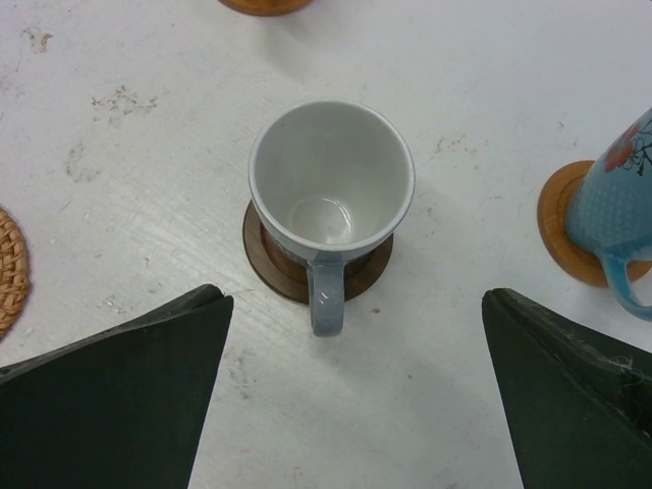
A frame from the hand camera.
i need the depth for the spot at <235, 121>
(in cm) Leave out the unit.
28.9
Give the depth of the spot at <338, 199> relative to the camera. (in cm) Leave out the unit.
27.1
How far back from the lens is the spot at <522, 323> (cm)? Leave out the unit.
11.3
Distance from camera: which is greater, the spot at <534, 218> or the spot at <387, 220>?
spot at <534, 218>
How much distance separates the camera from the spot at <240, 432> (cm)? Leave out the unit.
23.8
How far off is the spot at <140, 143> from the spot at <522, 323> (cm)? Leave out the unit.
24.9
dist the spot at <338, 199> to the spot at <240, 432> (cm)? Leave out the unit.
14.2
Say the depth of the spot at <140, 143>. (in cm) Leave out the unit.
28.0
